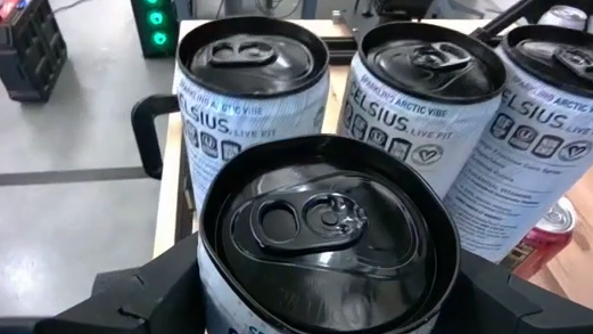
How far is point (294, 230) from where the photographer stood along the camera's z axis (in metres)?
0.08

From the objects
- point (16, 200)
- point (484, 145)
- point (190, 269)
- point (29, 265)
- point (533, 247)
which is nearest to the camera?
point (190, 269)

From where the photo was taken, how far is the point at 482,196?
17.3 cm

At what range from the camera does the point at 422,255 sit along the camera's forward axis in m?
0.08

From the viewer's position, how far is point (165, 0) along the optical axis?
202.6 cm

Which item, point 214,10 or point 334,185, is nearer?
point 334,185

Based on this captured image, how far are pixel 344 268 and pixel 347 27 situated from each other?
0.78 m

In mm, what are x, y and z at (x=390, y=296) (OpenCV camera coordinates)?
(19, 26, 72)

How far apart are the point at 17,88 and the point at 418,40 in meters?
2.20

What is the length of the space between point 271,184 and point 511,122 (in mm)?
109

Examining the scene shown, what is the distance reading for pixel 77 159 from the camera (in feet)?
5.33

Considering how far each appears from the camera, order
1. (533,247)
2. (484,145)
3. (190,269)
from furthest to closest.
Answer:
(533,247)
(484,145)
(190,269)

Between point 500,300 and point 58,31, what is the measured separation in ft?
8.44

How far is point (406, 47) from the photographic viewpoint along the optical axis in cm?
14.7

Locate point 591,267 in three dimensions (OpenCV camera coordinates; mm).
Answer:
(347, 118, 442)

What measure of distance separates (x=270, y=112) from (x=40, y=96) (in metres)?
2.20

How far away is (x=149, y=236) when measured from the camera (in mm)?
1371

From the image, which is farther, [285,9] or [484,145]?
[285,9]

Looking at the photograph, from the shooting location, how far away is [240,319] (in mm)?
71

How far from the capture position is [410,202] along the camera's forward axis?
0.09m

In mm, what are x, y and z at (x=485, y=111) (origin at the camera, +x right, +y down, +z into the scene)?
(64, -19, 129)

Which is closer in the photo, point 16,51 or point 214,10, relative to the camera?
point 16,51

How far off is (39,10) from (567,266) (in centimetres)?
236.7
